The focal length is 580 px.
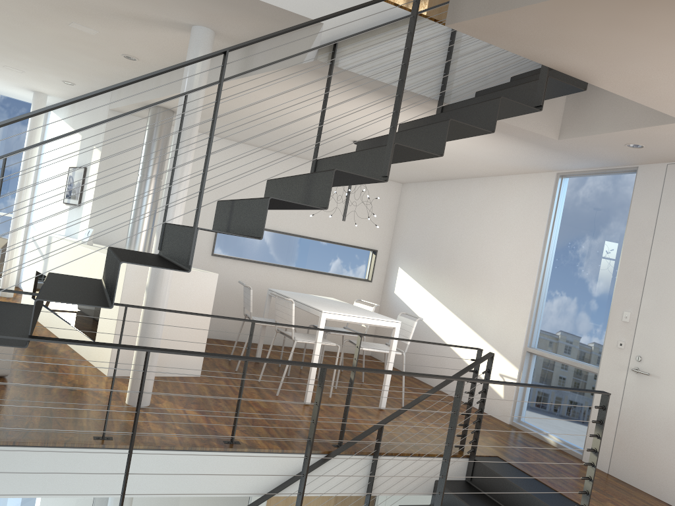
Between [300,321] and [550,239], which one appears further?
[300,321]

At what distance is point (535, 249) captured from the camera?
5047 mm

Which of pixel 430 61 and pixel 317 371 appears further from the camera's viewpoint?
pixel 317 371

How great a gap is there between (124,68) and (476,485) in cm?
430

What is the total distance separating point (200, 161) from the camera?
6.30 m

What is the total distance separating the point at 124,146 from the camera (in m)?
5.98

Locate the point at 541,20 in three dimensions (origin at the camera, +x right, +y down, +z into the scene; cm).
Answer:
(79, -97, 227)

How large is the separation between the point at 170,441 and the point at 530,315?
3.19m

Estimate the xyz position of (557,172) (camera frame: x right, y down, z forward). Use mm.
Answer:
(1865, -815, 4957)

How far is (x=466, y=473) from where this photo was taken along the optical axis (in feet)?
12.8

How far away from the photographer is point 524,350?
5005mm

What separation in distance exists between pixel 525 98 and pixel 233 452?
7.93 feet

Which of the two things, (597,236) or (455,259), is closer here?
(597,236)

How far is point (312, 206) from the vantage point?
2.32m

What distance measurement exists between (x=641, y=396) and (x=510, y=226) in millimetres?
1973

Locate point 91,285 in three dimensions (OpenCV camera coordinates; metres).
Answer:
(-1.08, 0.08, 2.57)

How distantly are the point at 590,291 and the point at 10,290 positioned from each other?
3935mm

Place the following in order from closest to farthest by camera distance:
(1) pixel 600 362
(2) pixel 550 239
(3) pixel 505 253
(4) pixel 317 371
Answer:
(1) pixel 600 362, (2) pixel 550 239, (3) pixel 505 253, (4) pixel 317 371

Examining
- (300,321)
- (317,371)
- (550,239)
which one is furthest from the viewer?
(300,321)

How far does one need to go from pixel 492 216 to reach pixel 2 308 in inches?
170

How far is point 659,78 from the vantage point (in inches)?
103

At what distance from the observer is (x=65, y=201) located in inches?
258

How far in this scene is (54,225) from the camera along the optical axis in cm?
682
